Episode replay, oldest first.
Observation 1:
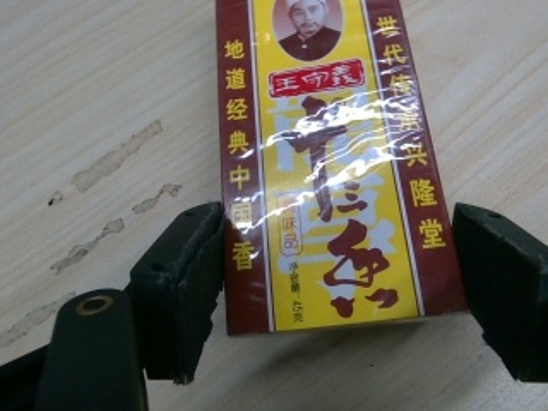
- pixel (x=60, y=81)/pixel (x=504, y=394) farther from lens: pixel (x=60, y=81)
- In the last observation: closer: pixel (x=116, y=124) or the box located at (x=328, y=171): the box located at (x=328, y=171)
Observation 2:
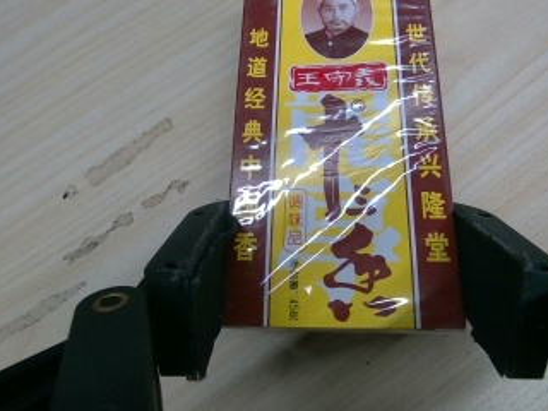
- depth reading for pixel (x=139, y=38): 6.6 inches
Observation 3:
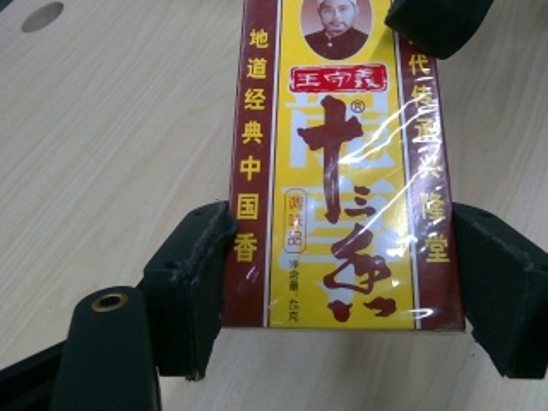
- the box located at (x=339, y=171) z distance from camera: 3.5 inches
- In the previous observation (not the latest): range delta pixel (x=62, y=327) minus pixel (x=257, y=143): 1.7 inches
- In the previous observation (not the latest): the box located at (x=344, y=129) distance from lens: 3.6 inches
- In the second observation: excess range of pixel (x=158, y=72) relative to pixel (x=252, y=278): 2.9 inches
